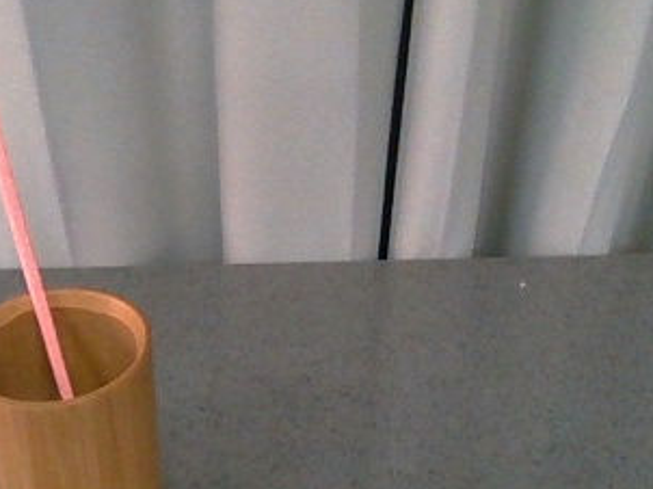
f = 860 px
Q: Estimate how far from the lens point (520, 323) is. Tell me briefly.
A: Approximately 61.6 cm.
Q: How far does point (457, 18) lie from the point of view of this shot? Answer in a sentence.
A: The depth is 58.5 cm.
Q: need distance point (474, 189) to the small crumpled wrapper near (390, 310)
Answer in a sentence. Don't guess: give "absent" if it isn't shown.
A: absent
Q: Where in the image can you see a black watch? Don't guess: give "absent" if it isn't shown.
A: absent
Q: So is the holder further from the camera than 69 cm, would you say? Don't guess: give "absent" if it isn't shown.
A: no
